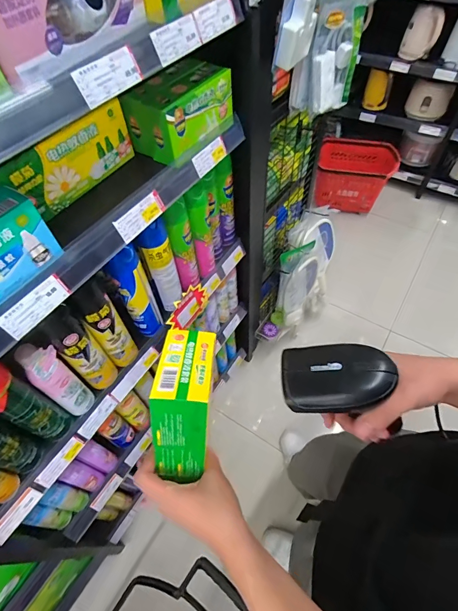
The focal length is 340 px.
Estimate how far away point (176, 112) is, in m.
0.57
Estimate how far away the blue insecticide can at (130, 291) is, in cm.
70.6
